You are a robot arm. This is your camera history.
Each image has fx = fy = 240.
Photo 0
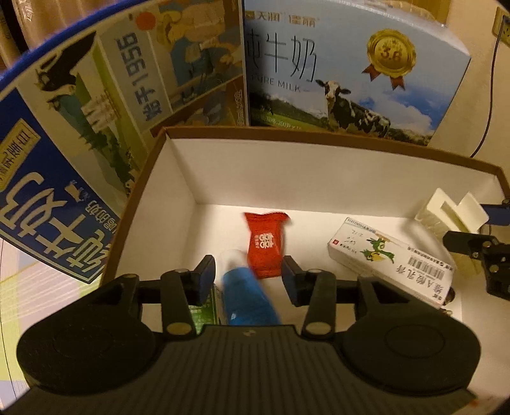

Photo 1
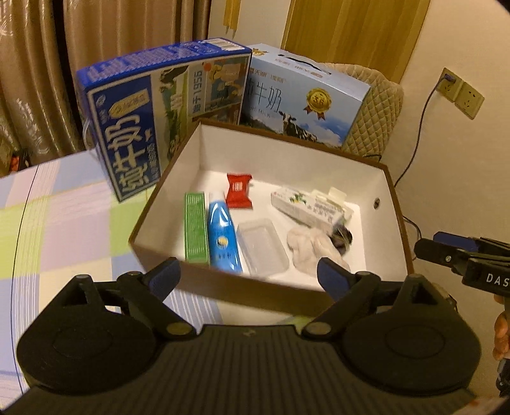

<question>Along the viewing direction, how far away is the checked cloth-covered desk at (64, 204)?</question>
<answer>35.4 centimeters.</answer>
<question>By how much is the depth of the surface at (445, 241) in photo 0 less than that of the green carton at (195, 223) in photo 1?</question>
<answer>17.2 centimeters.</answer>
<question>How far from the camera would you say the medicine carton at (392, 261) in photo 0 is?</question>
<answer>17.8 centimeters.</answer>
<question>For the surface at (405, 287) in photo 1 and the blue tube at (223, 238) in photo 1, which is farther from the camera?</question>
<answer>The blue tube at (223, 238) in photo 1.</answer>
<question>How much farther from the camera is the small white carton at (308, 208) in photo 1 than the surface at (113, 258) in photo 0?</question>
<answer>24.6 centimeters.</answer>
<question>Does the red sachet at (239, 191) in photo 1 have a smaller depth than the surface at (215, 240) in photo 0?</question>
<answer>No.</answer>
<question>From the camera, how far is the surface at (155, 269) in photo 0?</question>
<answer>17.6 centimeters.</answer>
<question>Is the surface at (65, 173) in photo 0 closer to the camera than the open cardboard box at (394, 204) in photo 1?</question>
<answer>Yes.</answer>
